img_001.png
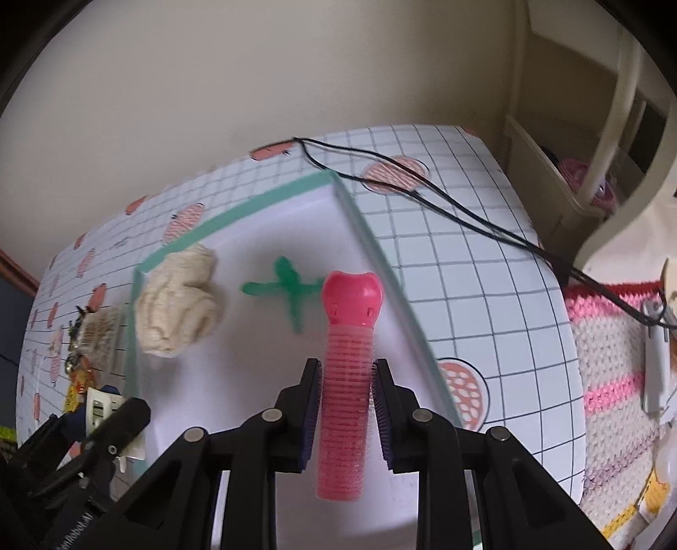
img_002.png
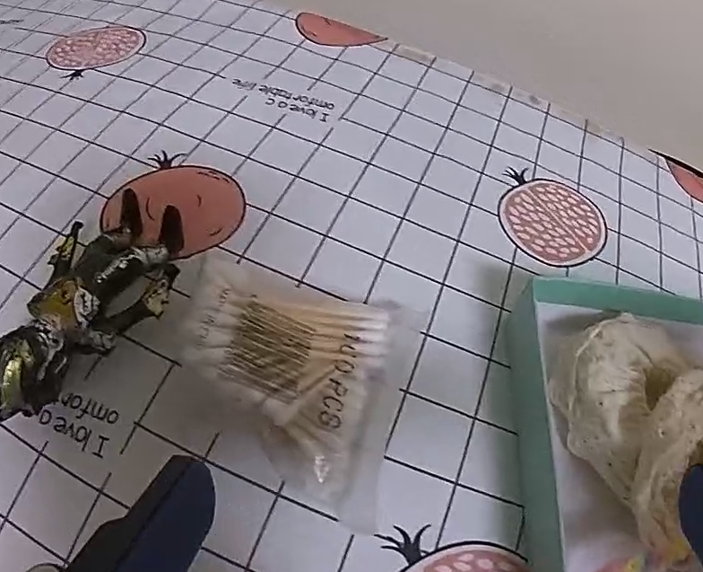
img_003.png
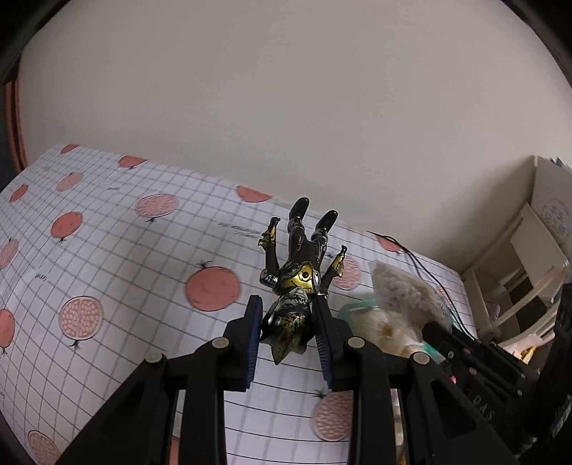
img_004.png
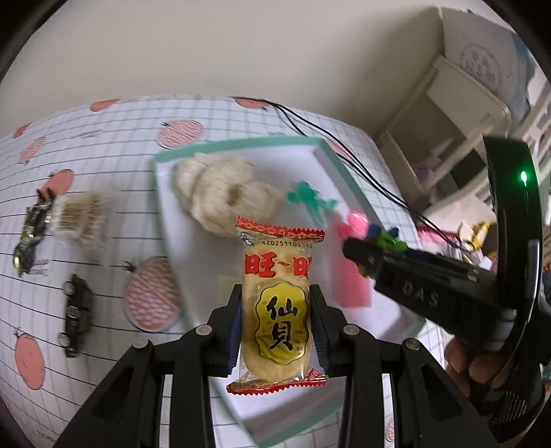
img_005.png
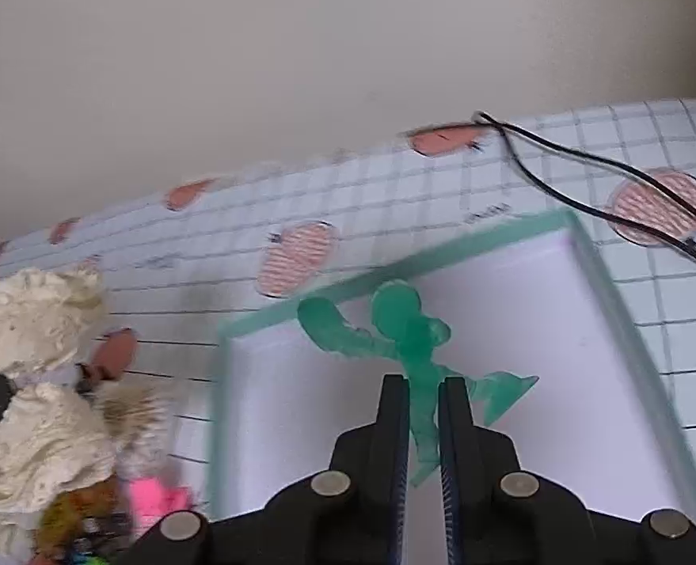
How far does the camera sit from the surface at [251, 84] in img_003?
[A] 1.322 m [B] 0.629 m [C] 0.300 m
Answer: C
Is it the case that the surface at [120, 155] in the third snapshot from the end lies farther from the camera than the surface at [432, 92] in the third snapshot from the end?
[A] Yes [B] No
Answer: A
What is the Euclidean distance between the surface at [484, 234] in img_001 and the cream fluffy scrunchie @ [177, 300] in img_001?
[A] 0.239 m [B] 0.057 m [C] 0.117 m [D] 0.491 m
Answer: A
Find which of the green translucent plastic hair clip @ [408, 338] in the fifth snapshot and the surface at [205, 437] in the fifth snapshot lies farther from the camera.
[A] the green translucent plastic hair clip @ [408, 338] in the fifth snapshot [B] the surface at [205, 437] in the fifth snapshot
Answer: B
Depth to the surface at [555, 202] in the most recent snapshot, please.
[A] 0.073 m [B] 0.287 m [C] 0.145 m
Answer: B
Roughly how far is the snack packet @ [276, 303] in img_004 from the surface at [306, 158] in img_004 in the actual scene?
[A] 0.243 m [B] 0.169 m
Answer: A
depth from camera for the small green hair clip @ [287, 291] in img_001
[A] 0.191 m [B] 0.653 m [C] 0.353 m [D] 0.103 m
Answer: A
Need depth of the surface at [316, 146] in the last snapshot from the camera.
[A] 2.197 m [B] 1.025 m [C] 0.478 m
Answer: C
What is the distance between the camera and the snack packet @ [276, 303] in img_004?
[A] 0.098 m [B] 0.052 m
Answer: A
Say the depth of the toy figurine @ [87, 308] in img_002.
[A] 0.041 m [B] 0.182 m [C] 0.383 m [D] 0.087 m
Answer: B
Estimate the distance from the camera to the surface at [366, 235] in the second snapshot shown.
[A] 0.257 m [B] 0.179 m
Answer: A
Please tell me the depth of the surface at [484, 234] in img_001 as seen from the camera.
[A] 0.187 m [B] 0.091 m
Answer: A
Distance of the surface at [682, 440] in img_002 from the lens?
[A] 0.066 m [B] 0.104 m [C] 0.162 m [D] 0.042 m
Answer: C
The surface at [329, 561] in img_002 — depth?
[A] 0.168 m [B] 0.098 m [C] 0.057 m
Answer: A
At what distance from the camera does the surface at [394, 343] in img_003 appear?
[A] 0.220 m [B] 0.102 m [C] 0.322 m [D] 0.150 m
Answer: A
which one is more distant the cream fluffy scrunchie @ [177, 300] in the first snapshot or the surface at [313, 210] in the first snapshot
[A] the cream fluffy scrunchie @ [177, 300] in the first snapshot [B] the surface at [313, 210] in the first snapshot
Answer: B
